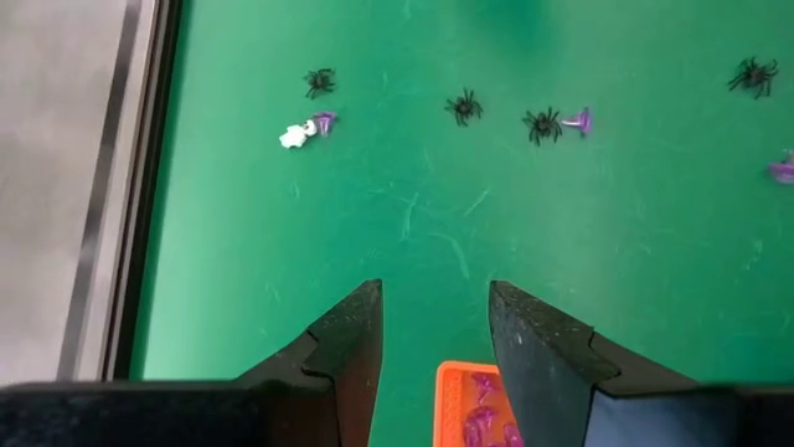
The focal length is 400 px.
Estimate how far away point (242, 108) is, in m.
0.404
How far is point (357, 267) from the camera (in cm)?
35.3
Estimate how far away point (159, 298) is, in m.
0.394
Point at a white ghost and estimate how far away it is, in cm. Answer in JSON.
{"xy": [299, 132], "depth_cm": 37.7}
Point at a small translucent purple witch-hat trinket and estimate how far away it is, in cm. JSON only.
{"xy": [579, 122], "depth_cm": 32.7}
